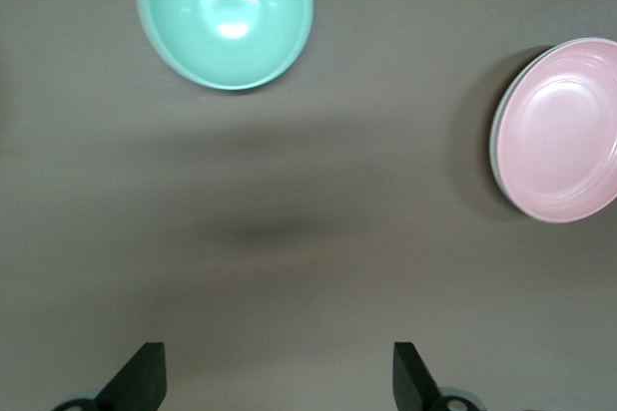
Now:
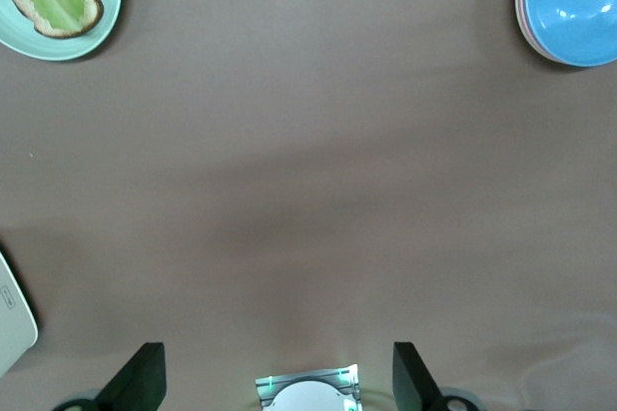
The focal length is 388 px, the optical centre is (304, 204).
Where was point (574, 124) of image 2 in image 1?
[546, 278]
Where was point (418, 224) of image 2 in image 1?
[364, 389]
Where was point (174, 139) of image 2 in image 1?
[40, 293]
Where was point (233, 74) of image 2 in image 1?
[125, 216]
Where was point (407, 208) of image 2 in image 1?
[351, 372]
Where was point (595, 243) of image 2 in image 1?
[562, 401]
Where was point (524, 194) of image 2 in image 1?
[488, 352]
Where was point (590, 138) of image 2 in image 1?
[562, 293]
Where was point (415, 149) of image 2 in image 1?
[363, 306]
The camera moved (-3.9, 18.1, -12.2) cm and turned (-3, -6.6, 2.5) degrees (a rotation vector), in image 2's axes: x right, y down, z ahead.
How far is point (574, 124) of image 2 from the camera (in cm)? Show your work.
Same point in image 1: (546, 278)
Lens distortion: small
With the camera's turn undone = (546, 278) rotated by (3, 6.6, -2.5) degrees = (614, 250)
Shift in y = 250 - 124 = 126 px
Pixels from centre = 250 - 204 = 46 px
Depth = (focal length · move down - pixels from centre · move ahead) / shift = (388 · 18.1 - 46 · (-12.2)) / 126 = (7022.8 - (-561.2)) / 126 = 7584 / 126 = 60.2 cm
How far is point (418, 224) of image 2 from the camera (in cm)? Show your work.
Same point in image 1: (364, 389)
Lens distortion: small
With the camera's turn undone = (364, 389) rotated by (3, 6.6, -2.5) degrees = (417, 365)
Shift in y = 365 - 224 = 141 px
Pixels from centre = 365 - 204 = 161 px
Depth = (focal length · move down - pixels from centre · move ahead) / shift = (388 · 18.1 - 161 · (-12.2)) / 141 = (7022.8 - (-1964.2)) / 141 = 8987 / 141 = 63.7 cm
